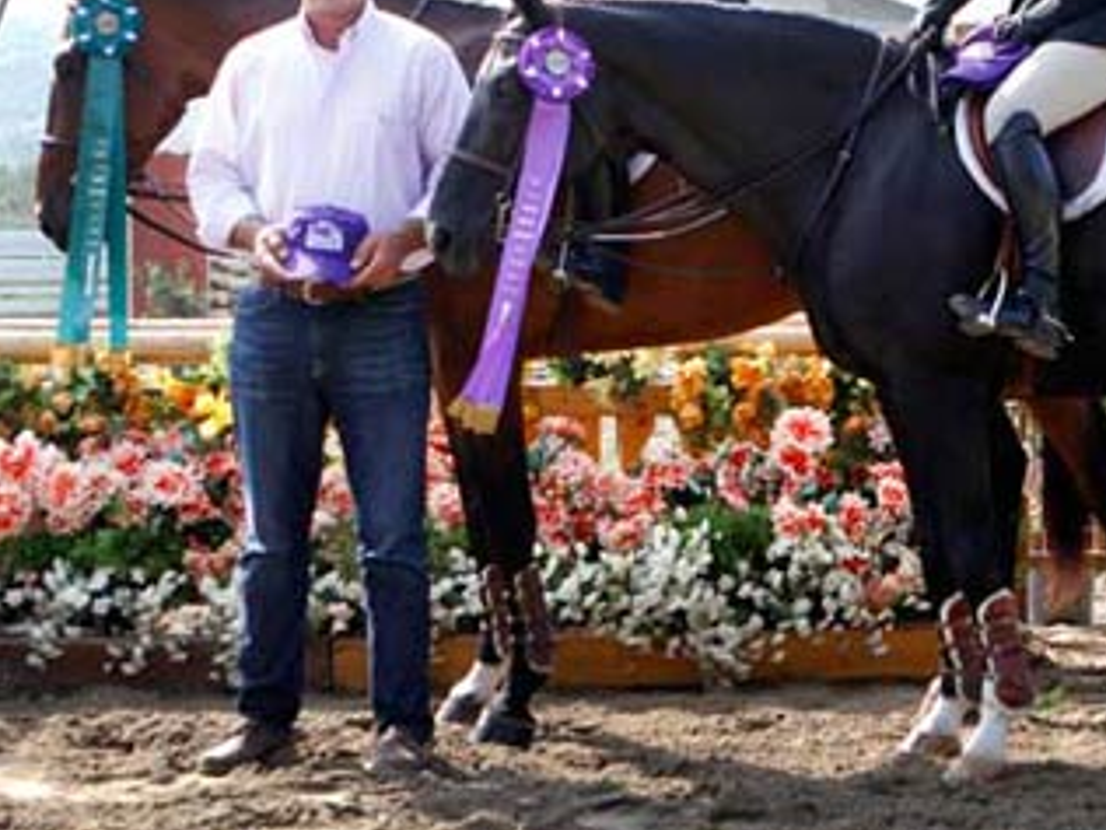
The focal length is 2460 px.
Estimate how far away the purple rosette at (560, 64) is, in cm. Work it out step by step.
Edge pixels: (516, 64), (594, 64)
Real size ≈ 19.4 cm
Apparent size = 594 - 516 = 78 px
Depth = focal length × real size / apparent size = 2460 × 19.4 / 78 = 611.8 cm
